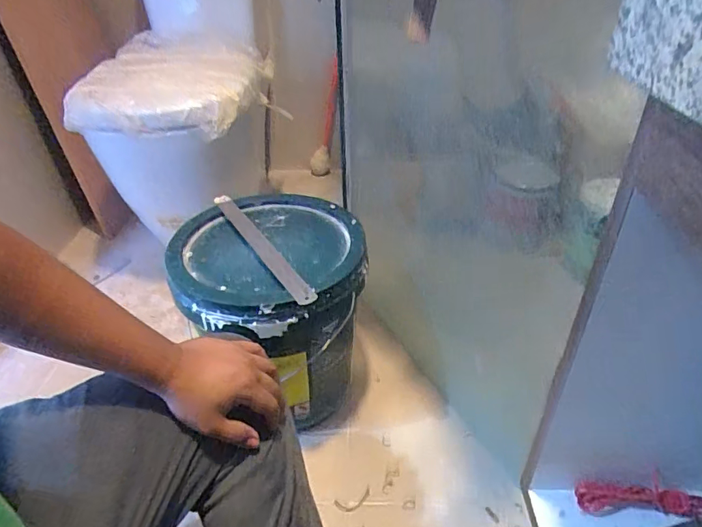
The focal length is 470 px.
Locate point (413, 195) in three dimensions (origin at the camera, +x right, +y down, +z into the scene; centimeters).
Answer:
(18.9, -20.5, 141.9)

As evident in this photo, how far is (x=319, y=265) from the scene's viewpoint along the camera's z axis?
723 millimetres

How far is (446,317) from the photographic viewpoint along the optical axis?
1.47 metres

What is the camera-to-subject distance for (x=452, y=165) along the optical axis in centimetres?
135.0

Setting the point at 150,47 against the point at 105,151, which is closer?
the point at 105,151

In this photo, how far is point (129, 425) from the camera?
0.49 meters

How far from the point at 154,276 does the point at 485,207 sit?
941 mm

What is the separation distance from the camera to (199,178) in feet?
3.33

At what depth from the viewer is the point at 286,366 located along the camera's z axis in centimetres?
69.9

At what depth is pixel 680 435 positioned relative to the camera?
0.49 metres

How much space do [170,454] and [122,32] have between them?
3.957ft

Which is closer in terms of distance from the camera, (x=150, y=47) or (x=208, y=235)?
(x=208, y=235)

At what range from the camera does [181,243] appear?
0.73 m

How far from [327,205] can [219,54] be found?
0.57m

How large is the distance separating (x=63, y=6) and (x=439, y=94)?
3.302ft

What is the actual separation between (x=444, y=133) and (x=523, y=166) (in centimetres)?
22.7

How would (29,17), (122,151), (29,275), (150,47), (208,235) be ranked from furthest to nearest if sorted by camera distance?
(150,47) > (29,17) > (122,151) > (208,235) > (29,275)

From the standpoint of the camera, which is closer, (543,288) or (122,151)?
(122,151)

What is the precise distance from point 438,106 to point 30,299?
103.7cm

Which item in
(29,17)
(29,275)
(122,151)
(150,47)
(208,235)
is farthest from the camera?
(150,47)

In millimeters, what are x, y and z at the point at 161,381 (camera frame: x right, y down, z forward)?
(-193, 121, 481)

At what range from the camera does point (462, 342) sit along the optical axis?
1457 mm

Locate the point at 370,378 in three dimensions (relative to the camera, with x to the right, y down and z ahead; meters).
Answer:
(0.039, 0.227, 0.929)
